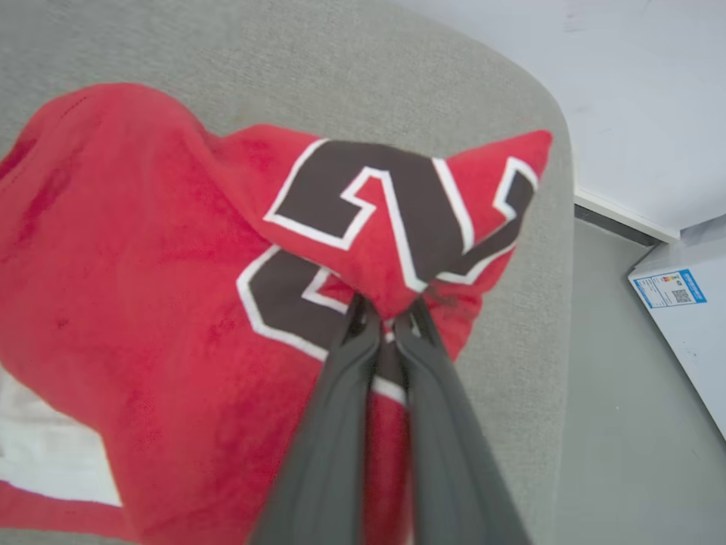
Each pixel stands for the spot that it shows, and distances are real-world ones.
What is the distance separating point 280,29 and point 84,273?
193mm

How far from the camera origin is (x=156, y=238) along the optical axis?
0.527 ft

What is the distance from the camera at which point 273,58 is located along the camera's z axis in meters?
0.235

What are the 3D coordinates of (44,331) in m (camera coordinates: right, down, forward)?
(-0.128, 0.024, 0.152)

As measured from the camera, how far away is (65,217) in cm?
16.2

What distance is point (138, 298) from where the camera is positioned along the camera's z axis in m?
0.155

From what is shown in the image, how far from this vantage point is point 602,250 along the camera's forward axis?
758mm

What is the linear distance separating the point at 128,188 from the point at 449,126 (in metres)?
0.209

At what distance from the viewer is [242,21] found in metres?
0.236

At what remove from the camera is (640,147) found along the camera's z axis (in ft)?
1.742

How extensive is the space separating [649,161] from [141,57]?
67.9 centimetres

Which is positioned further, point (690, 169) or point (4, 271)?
point (690, 169)

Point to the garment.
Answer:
[129, 288]

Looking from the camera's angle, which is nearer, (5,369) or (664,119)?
(5,369)

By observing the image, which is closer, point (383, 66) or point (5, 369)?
point (5, 369)

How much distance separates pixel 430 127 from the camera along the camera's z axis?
0.854 feet

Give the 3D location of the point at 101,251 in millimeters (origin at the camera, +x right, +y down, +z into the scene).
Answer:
(-111, -9, 160)

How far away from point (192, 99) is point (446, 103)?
17.4cm
